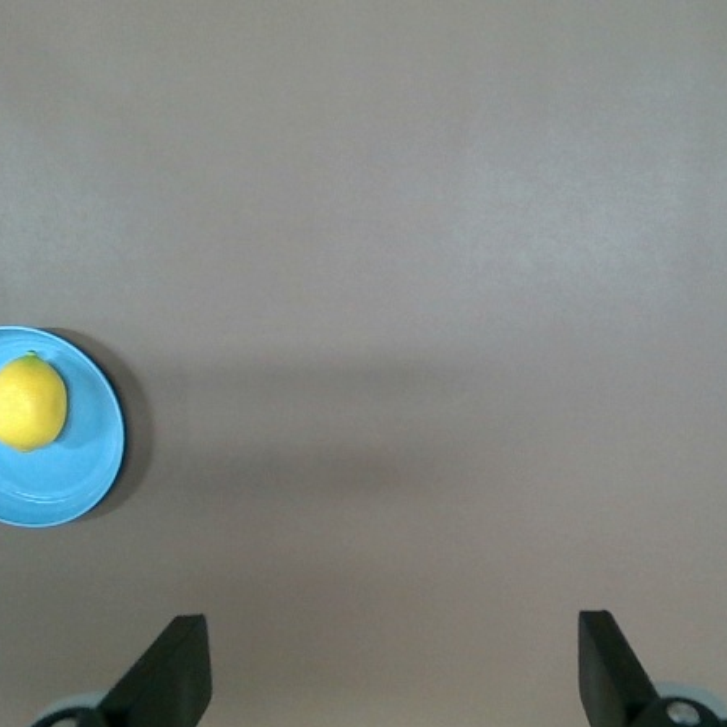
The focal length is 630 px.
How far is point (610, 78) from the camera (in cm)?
54.7
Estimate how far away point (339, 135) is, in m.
0.56
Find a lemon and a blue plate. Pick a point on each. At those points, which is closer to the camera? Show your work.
Lemon: pixel (28, 401), depth ~ 56.1 cm
Blue plate: pixel (41, 487), depth ~ 62.1 cm
Compare the depths: 56.1 < 62.1
Closer: lemon
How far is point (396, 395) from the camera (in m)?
0.60
